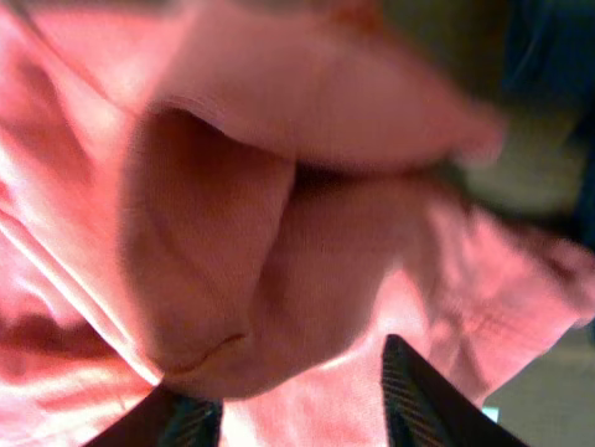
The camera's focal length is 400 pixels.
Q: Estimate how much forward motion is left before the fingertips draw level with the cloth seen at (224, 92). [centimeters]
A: The fingertips would draw even with the cloth seen at (224, 92) after a forward move of 7.2cm.
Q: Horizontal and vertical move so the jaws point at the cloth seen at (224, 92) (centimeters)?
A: For a straight-on approach to the cloth seen at (224, 92), shift the end effector 2.6cm left and 5.4cm up.
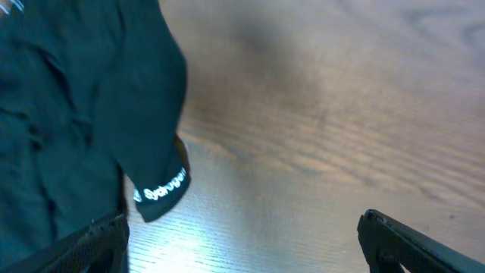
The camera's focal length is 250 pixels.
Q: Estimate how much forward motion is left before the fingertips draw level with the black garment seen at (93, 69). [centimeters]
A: The fingertips would draw even with the black garment seen at (93, 69) after a forward move of 19.8cm.
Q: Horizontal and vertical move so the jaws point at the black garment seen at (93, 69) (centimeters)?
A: For a straight-on approach to the black garment seen at (93, 69), shift the end effector 16.3cm left and 2.1cm up.
